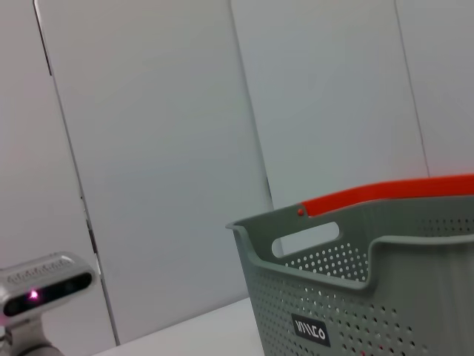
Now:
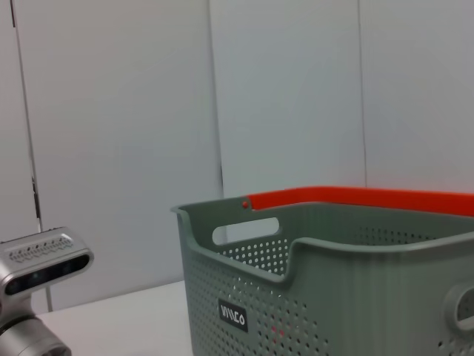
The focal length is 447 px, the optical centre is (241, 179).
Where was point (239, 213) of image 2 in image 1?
[296, 222]
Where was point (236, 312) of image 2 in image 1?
[314, 326]
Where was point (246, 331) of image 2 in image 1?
[328, 345]
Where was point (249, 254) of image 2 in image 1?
[313, 263]
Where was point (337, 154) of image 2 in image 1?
[390, 147]
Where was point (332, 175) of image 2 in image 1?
[389, 169]
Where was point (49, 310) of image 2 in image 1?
[117, 344]
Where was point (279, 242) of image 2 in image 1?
[342, 247]
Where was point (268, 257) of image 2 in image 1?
[333, 264]
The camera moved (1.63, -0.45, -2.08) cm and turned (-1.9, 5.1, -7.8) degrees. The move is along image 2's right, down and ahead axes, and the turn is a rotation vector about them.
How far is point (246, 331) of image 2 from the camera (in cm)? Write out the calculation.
In image 1: (328, 345)
Lens distortion: small
Corrected for the turn = (328, 345) rotated by (1.9, -5.1, 7.8) degrees = (265, 334)
Shift in x = 265 - 246 = 19 px
Pixels from centre = 265 - 241 = 24 px
Depth = (focal length * move right - pixels from centre * move ahead) / shift = (447 * 1.63 - 24 * (-2.08)) / 19 = (728.61 - (-49.92)) / 19 = 778.53 / 19 = 41.0 cm
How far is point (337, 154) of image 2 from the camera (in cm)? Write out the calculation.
In image 1: (390, 147)
Lens distortion: small
Corrected for the turn = (390, 147) rotated by (1.9, -5.1, 7.8) degrees = (351, 151)
Shift in x = 351 - 337 = 14 px
Pixels from centre = 351 - 241 = 110 px
Depth = (focal length * move right - pixels from centre * move ahead) / shift = (447 * 1.63 - 110 * (-2.08)) / 14 = (728.61 - (-228.8)) / 14 = 957.41 / 14 = 68.4 cm
